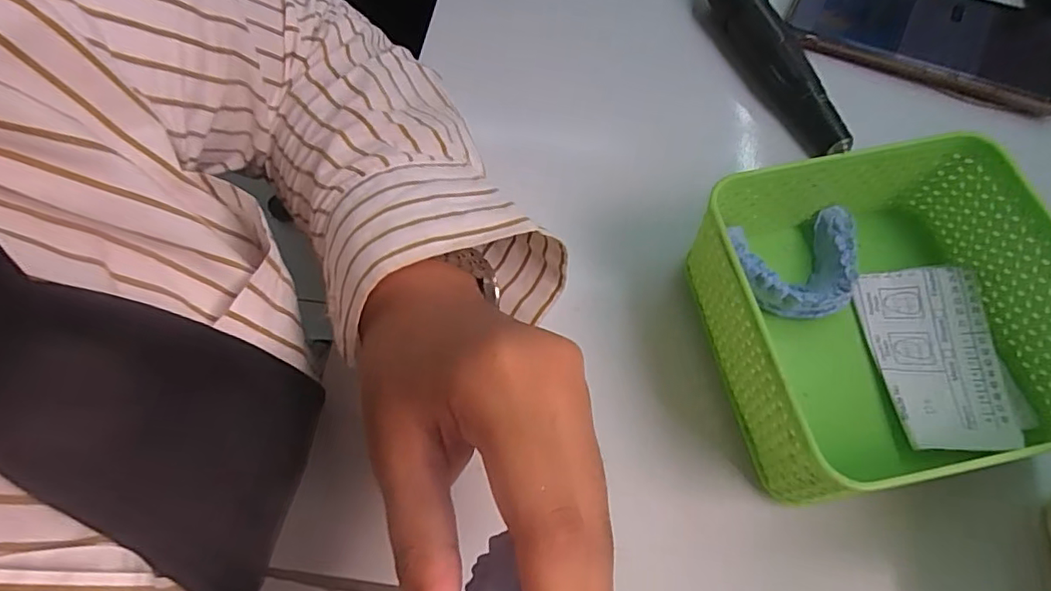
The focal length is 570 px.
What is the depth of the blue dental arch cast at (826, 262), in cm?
26.4
